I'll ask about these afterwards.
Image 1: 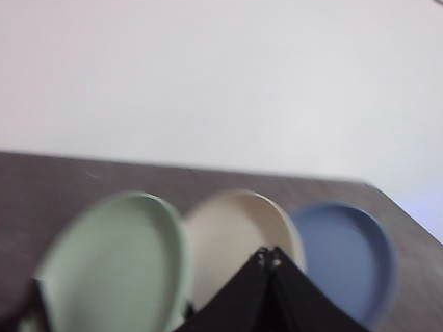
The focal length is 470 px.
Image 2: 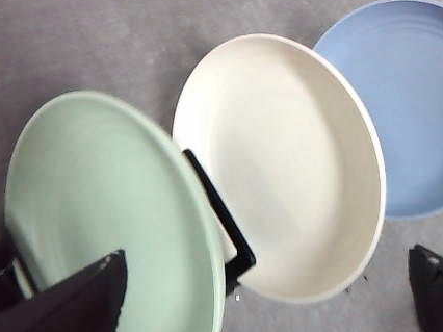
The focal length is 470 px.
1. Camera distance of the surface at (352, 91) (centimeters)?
29.3 cm
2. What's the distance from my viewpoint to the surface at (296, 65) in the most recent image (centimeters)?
32.3 cm
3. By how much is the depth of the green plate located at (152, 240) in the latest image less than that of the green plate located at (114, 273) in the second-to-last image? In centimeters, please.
17.3 cm
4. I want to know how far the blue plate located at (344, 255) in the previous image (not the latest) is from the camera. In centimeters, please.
59.9 cm
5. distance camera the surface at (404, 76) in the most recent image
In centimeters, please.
42.1 cm
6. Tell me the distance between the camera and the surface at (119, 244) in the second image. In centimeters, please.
32.5 cm
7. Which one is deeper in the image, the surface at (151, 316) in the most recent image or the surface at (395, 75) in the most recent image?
the surface at (395, 75) in the most recent image
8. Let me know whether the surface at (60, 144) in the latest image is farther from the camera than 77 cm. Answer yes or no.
no
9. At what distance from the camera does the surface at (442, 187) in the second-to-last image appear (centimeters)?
133.5 cm
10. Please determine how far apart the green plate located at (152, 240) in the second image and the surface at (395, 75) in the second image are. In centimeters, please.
27.1 cm
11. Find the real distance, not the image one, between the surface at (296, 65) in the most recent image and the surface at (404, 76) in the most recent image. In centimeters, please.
15.3 cm
